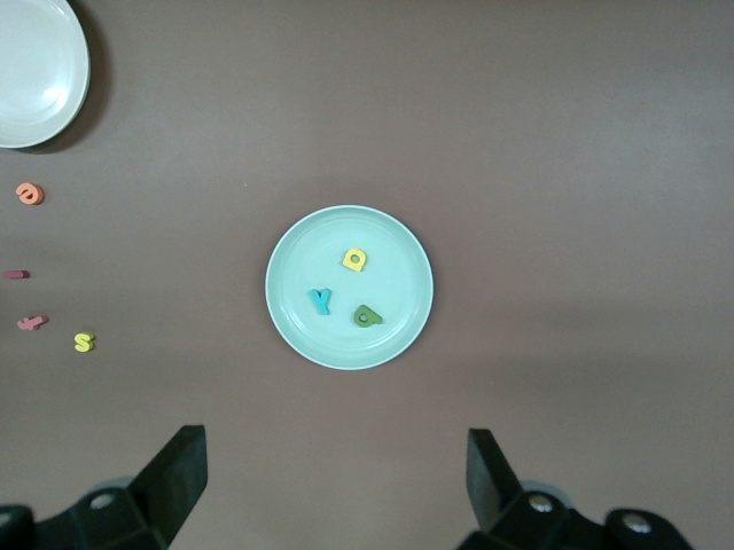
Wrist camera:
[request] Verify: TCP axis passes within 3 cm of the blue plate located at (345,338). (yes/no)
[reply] no
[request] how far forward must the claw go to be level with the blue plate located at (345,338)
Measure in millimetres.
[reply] Roughly 388 mm ahead of the tips.
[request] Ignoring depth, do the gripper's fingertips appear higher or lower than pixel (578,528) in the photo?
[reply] The gripper's fingertips are higher in the photo.
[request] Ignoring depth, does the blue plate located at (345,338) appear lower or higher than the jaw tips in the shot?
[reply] In the shot, the blue plate located at (345,338) appears higher than the jaw tips.
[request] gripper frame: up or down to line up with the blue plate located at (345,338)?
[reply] Move down.
